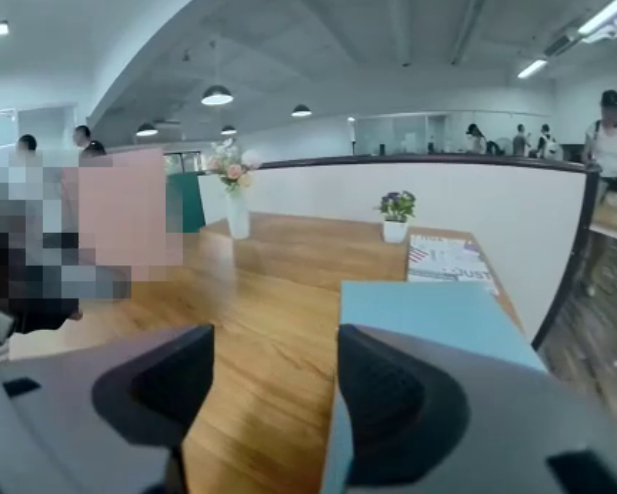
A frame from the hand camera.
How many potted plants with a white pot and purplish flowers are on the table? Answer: There is one such potted plant on the table.
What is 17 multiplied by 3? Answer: 51
Which one is less deep in the scene, the spot @ column 437, row 314 or the surface at column 470, row 273? Answer in a sentence. Answer: The spot @ column 437, row 314 and the surface at column 470, row 273 differ in depth, and the closer of them is the spot @ column 437, row 314.
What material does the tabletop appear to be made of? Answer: The tabletop appears to be made of wood.
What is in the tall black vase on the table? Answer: The tall vase is actually white, and it holds pink and peach flowers.
